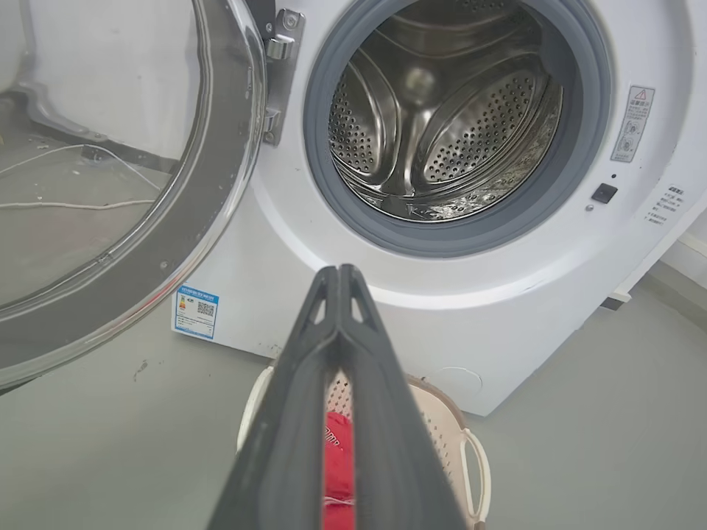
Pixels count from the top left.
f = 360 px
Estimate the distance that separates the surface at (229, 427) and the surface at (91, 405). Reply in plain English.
The distance of the surface at (229, 427) from the surface at (91, 405) is about 8.2 in.
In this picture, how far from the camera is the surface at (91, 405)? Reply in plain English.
In camera coordinates, the surface at (91, 405) has a depth of 21.1 in.
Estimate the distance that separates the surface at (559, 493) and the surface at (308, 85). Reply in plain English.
The straight-line distance between the surface at (559, 493) and the surface at (308, 85) is 31.3 in.
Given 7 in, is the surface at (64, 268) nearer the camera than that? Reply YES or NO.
NO
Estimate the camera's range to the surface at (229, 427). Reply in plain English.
The surface at (229, 427) lies at roughly 22.5 in from the camera.
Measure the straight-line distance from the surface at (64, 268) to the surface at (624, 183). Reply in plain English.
The distance from the surface at (64, 268) to the surface at (624, 183) is 23.1 in.
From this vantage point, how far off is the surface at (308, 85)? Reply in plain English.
Seen from the camera, the surface at (308, 85) lies at a depth of 15.8 in.
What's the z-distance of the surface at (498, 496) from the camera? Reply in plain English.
The camera sees the surface at (498, 496) at a depth of 24.5 in.
